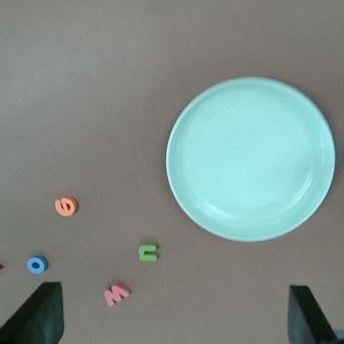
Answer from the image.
The gap between the jaw tips and the green plate located at [252, 158] is about 32.3 cm.
